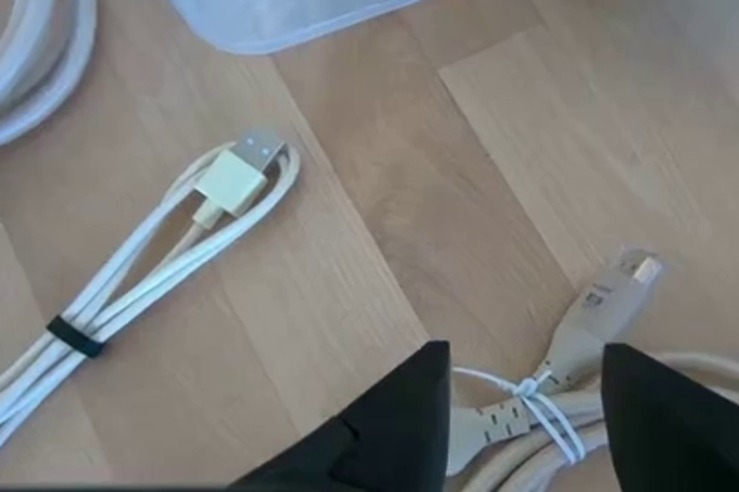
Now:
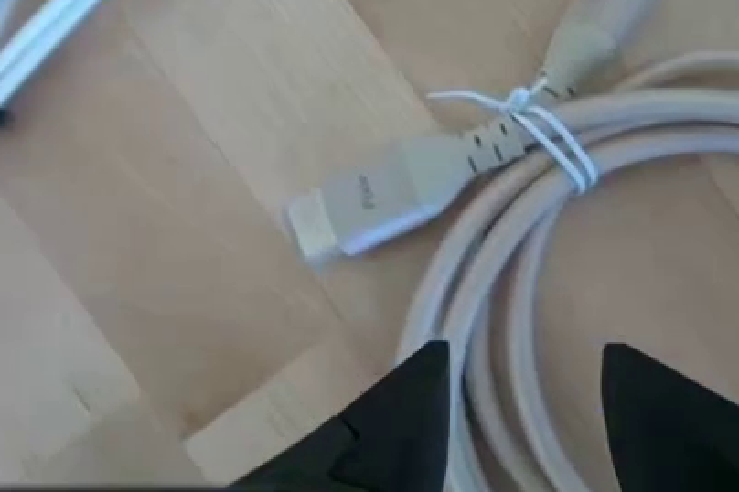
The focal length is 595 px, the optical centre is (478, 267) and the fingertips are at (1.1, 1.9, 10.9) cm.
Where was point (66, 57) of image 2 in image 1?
[167, 307]
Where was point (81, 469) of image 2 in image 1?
out of view
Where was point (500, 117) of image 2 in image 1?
[512, 401]
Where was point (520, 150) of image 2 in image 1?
[526, 429]
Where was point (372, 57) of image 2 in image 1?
[410, 328]
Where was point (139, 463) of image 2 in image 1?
out of view
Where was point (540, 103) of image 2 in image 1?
[543, 391]
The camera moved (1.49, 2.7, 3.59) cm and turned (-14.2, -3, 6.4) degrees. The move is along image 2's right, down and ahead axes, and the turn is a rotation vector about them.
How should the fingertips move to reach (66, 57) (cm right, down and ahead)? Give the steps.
In image 1: (167, 307)
Lens distortion: small
Corrected for the turn = (167, 307) rotated by (14.2, 3, -6.4) degrees = (202, 192)
Shift in x = 202 − 66 = 136 px
Pixels from centre = 202 − 478 = -276 px
Depth = (focal length × move right − pixels from centre × move ahead) ÷ shift = (595 × 1.49 − (-276) × 3.59) ÷ 136 = (886.55 − (-990.84)) ÷ 136 = 1877.39 ÷ 136 = 13.8 cm
Right of the camera = (x − centre x) × depth ÷ focal length = (66 − 478) × 13.8 ÷ 595 = -9.6 cm
Down from the camera = (y − centre y) × depth ÷ focal length = (57 − 267) × 13.8 ÷ 595 = -4.9 cm
Offset = (right, down, depth) − fingertips = (-9.6, -4.9, 13.8) − (1.1, 1.9, 10.9) = (-10.7, -6.8, 2.9) cm
Would closing now pinch that exact spot? no
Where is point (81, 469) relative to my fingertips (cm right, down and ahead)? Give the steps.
In image 1: out of view, so can't triangulate
Estimated depth ≈ 13.5 cm
Right of the camera = (x − centre x) × depth ÷ focal length = (81 − 478) × 13.5 ÷ 595 = -9.0 cm
Down from the camera = (y − centre y) × depth ÷ focal length = (469 − 267) × 13.5 ÷ 595 = 4.6 cm
Offset = (right, down, depth) − fingertips = (-9.0, 4.6, 13.5) − (1.1, 1.9, 10.9) = (-10.1, 2.7, 2.6) cm
Would closing now pinch that exact spot? no
